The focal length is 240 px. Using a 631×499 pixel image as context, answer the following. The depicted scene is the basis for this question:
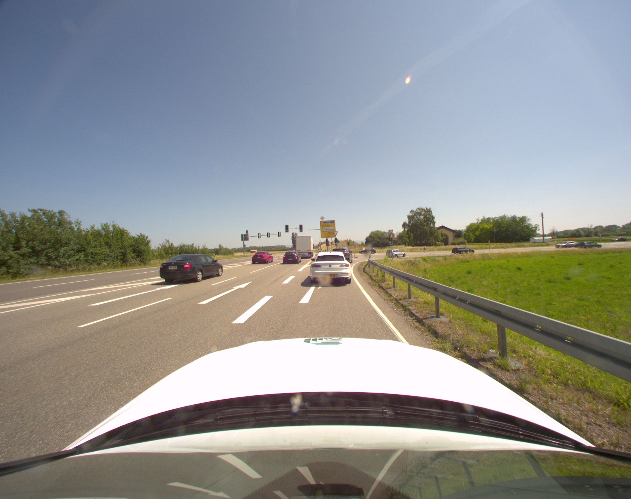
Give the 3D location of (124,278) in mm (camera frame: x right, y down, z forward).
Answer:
(-12162, 1877, 14692)

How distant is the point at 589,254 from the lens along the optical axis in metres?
41.4

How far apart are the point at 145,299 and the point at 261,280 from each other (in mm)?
5022

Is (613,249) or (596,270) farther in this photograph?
(613,249)

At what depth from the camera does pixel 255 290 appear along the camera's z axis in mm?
9242

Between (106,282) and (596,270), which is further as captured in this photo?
(596,270)

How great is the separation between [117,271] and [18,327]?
735 inches

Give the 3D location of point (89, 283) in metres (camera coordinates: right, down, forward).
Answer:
(-12.23, 1.87, 12.52)

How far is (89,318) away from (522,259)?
48.3 metres

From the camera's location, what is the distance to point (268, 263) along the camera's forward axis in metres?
27.9

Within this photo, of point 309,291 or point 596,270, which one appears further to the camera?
point 596,270

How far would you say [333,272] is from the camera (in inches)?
377

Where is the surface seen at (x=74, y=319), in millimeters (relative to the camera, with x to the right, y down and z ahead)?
(-5805, 1656, 5592)

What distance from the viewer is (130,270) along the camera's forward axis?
2178 centimetres

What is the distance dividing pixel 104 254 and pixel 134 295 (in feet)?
64.9

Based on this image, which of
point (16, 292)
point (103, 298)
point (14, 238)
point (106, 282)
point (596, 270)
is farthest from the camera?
point (596, 270)

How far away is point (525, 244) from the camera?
221 feet

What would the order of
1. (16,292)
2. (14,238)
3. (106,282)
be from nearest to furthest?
(16,292) → (106,282) → (14,238)

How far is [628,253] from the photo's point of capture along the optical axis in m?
40.0

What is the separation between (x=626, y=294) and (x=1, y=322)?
2620 centimetres

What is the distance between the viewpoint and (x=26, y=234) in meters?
17.4

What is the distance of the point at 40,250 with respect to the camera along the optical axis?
17558 millimetres

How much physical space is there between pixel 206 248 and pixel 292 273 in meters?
37.4
